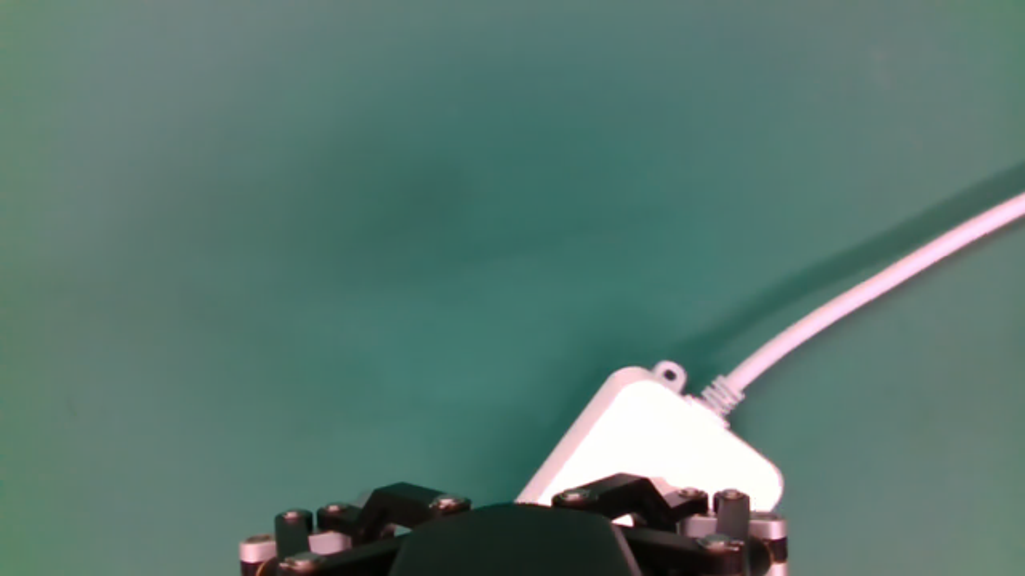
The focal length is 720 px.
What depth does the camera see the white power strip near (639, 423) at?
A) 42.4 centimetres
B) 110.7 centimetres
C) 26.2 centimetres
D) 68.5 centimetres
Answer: C)
